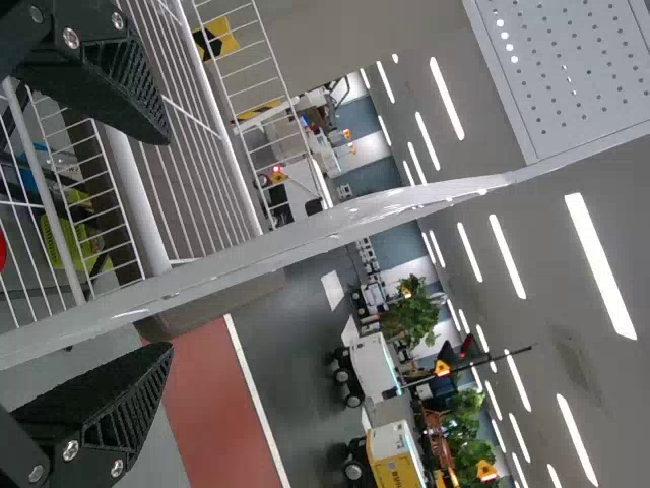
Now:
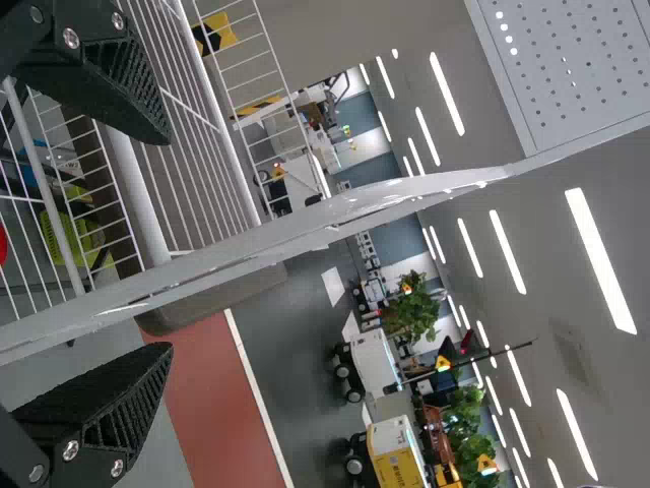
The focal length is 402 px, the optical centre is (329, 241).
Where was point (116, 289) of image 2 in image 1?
[116, 298]
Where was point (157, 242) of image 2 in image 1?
[158, 250]
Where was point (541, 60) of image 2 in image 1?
[542, 68]
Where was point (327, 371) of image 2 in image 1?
[326, 375]
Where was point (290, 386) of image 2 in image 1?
[290, 391]
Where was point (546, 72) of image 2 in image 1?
[547, 80]
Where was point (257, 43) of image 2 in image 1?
[258, 49]
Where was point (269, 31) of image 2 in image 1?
[270, 37]
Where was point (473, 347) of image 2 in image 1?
[473, 351]
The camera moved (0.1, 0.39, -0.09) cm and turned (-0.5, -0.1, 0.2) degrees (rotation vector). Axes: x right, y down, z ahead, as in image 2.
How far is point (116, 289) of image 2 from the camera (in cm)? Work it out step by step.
Same point in image 1: (116, 298)
Lens distortion: small
With the camera's turn undone = (116, 298) rotated by (0.5, 0.1, -0.2) degrees = (117, 295)
Disparity in y = 295 - 289 = 6 px, too small to triangulate
Depth by eye ≈ 25.1 cm
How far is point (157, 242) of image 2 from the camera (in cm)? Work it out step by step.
Same point in image 1: (158, 250)
Lens distortion: small
With the camera's turn undone = (158, 250) rotated by (0.5, 0.1, -0.2) degrees = (159, 247)
Disparity in y = 247 - 242 = 5 px, too small to triangulate
Depth by eye ≈ 26.7 cm
